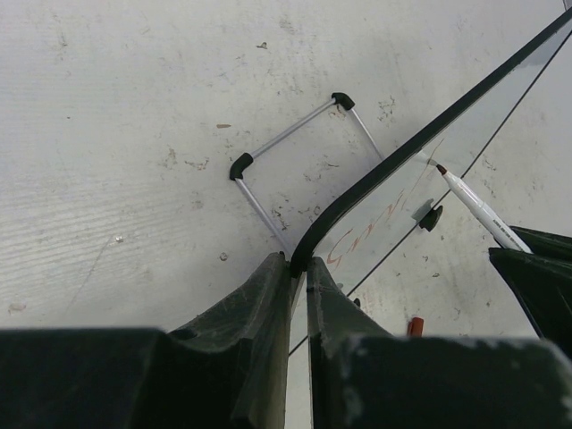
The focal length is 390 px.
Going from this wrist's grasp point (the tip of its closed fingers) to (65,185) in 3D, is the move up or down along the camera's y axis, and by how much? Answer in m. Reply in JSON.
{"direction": "up", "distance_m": 0.038}

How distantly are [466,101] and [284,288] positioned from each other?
120mm

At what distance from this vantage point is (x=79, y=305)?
0.262m

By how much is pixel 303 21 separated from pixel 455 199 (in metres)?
0.265

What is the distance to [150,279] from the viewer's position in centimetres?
28.5

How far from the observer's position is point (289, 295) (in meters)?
0.133

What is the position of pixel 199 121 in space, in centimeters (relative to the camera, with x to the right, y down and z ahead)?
(-6.9, -7.6, 32.0)

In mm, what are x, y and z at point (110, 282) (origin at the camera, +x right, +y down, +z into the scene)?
(-120, 47, 272)

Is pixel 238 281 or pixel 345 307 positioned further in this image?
pixel 238 281

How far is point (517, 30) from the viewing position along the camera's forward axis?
23.02 inches

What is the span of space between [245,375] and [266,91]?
0.323 m

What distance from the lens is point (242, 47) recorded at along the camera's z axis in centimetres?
34.9

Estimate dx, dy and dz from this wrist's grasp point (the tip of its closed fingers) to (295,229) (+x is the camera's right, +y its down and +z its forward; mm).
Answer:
(4, -6, 197)

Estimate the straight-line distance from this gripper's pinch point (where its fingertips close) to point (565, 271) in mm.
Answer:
163

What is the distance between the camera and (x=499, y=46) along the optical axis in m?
0.553

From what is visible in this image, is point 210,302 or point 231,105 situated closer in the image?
point 210,302

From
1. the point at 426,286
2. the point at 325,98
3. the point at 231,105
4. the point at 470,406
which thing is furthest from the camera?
the point at 426,286

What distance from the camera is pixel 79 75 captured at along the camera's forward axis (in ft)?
0.929

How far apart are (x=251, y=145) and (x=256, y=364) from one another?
0.282 metres

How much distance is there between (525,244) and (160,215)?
24.9 centimetres

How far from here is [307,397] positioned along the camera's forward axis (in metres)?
0.327

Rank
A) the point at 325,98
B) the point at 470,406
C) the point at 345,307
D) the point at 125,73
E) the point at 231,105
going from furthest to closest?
the point at 325,98 → the point at 231,105 → the point at 125,73 → the point at 345,307 → the point at 470,406

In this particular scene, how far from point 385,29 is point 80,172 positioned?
1.176ft

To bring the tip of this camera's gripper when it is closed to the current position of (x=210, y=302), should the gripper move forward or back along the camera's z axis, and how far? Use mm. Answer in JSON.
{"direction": "forward", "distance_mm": 153}

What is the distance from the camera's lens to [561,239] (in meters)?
0.221

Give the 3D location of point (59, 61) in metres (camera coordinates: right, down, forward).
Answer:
(-0.158, -0.107, 0.279)

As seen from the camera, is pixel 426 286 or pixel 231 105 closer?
pixel 231 105
